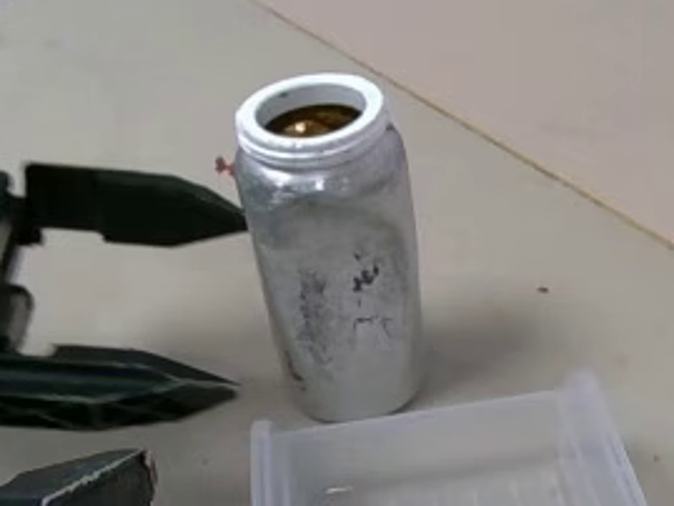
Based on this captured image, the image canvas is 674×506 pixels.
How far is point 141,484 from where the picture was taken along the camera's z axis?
10.1 centimetres

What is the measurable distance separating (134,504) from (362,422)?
23.1cm

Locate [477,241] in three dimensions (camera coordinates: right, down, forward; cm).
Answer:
(5.9, -0.4, 41.6)

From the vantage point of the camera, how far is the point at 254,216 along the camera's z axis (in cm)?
30.8

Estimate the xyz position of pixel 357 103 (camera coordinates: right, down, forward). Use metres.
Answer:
(0.006, -0.045, 0.313)

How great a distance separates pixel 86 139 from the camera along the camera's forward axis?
53.7 cm

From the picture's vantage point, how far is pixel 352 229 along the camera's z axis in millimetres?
302

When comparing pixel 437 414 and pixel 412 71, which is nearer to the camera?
pixel 437 414

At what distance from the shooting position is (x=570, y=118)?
494 millimetres

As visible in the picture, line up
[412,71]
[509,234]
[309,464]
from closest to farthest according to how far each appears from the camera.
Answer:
1. [309,464]
2. [509,234]
3. [412,71]

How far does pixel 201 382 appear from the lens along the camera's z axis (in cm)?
30.0

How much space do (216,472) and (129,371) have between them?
57 millimetres

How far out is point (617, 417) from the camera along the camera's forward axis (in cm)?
32.4

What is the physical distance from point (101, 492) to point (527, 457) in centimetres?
24.4

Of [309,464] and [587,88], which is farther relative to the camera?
[587,88]

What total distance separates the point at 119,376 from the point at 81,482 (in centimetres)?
21.2

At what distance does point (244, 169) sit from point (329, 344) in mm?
63

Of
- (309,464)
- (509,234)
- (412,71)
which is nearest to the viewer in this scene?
(309,464)

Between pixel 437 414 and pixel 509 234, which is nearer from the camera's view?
pixel 437 414

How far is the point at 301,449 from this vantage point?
320 millimetres

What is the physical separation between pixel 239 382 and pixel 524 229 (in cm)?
14.1

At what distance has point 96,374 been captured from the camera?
0.289 meters

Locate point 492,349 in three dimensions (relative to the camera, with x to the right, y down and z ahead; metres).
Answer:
(0.057, 0.036, 0.362)
